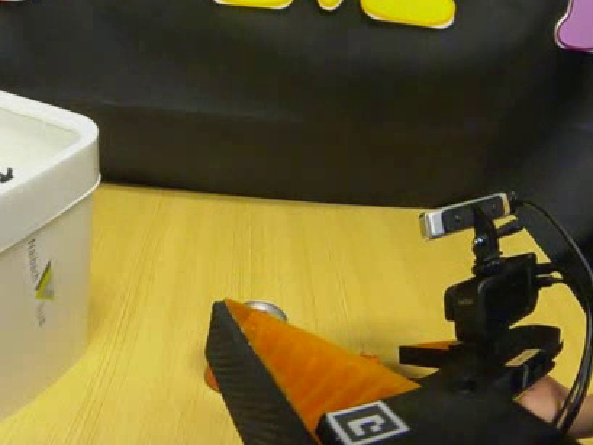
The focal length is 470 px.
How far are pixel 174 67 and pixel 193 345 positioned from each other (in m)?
0.393

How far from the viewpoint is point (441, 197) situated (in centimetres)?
78.2

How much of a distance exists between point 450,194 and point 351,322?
0.349 metres

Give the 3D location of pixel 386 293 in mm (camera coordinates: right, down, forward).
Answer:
(126, 109, 616)

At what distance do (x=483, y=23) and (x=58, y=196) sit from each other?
2.007 feet

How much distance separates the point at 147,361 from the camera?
0.439 meters

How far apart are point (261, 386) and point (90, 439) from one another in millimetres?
331

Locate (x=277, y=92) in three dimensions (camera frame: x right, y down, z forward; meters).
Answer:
(-0.020, -0.197, 0.606)

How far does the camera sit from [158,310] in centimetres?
50.1

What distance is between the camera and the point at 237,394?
4.92 inches

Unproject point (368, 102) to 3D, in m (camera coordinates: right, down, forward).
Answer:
(0.109, -0.182, 0.636)

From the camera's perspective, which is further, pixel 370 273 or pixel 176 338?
pixel 370 273

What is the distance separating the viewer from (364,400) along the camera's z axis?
105 millimetres

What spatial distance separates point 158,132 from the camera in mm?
618

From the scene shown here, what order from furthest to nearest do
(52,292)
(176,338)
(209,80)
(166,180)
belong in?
1. (166,180)
2. (209,80)
3. (176,338)
4. (52,292)

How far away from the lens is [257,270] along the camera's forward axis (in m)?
0.598

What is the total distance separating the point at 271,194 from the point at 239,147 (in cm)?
11.3

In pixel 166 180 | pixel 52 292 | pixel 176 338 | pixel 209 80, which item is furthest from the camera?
pixel 166 180

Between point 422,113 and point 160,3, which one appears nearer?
point 160,3

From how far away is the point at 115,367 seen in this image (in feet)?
1.381

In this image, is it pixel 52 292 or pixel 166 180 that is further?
pixel 166 180

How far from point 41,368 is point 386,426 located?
0.355 m

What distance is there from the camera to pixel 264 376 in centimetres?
11.4
